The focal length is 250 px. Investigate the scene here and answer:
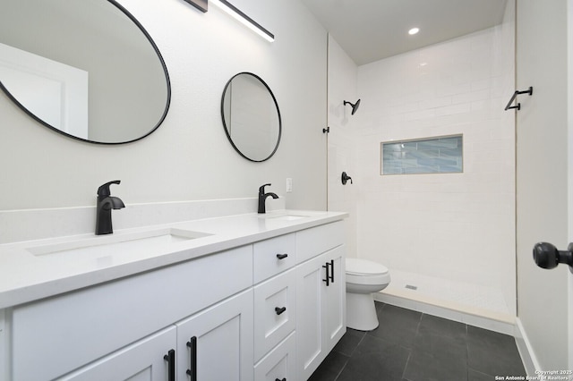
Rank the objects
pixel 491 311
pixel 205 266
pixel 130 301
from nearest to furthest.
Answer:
pixel 130 301 → pixel 205 266 → pixel 491 311

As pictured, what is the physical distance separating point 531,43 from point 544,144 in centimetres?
68

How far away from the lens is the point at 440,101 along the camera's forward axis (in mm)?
2668

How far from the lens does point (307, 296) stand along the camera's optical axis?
1.24 meters

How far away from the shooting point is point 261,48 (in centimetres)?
172

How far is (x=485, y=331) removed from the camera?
186 cm

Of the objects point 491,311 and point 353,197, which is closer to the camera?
point 491,311

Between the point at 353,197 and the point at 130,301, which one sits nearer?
the point at 130,301

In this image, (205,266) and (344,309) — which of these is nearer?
(205,266)

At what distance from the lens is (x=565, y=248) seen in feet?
3.03

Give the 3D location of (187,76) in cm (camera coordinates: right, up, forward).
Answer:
(-50, 58, 127)

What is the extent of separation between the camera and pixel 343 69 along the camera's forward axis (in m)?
2.80

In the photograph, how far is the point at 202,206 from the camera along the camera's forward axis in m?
1.30

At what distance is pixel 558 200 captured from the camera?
995 mm

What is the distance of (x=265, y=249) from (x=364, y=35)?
2.50 metres

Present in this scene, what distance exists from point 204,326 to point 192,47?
4.21 ft

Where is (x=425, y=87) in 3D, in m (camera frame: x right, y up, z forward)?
(1.52, 1.13, 2.75)

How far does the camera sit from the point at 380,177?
119 inches

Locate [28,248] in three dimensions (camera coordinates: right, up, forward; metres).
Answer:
(-0.77, -0.17, 0.75)

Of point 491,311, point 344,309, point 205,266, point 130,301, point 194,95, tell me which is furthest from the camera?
point 491,311

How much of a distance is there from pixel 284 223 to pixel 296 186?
0.84 m

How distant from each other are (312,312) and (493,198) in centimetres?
228

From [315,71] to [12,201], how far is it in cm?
217
